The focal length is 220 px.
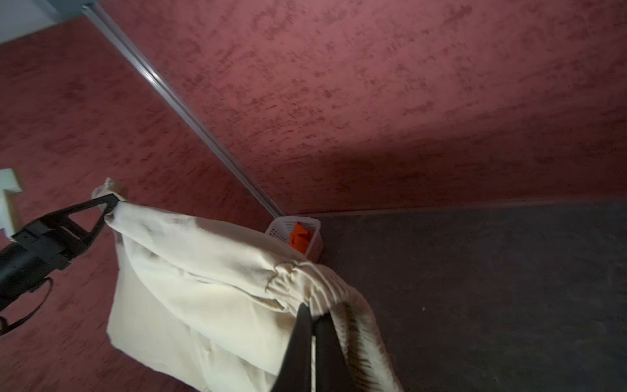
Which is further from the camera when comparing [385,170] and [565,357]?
[385,170]

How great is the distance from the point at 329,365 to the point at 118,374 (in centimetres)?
90.8

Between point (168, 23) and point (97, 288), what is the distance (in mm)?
710

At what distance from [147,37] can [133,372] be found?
0.94 m

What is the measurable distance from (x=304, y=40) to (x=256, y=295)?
19.96 inches

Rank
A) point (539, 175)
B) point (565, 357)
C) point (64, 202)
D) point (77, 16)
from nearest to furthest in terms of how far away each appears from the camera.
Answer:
point (565, 357), point (539, 175), point (64, 202), point (77, 16)

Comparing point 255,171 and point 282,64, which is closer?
point 282,64

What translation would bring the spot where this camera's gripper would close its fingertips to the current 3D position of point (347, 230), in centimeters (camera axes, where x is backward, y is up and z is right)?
(-72.1, -8.9, 14.2)

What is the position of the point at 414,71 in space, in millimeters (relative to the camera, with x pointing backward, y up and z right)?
(-452, 229, 215)

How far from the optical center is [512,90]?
415 millimetres

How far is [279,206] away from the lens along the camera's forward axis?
1106 millimetres

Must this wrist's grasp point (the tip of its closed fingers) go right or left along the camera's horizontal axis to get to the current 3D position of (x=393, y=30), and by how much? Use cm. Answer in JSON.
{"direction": "right", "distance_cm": 15.9}

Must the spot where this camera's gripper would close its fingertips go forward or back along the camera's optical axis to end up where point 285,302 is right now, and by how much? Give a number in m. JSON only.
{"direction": "forward", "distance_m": 0.027}

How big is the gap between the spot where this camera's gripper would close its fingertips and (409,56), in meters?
0.50

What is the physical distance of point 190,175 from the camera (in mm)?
835

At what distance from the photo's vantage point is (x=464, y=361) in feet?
1.41

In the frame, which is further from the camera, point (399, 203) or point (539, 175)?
point (399, 203)

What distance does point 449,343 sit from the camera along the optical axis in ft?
1.51

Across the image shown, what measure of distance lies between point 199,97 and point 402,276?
834 millimetres

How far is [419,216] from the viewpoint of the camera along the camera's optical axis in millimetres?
692

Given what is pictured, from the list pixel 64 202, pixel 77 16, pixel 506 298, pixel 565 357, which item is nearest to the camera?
pixel 565 357

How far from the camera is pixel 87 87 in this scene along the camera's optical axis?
634 millimetres

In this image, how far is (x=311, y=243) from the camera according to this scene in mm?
724

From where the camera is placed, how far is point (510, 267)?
485 millimetres

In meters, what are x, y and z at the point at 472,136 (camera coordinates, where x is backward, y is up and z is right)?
(-0.503, 0.117, 0.372)

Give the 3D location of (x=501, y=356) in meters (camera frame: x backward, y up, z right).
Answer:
(-0.407, -0.290, 0.356)

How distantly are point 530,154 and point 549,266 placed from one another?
22.3 centimetres
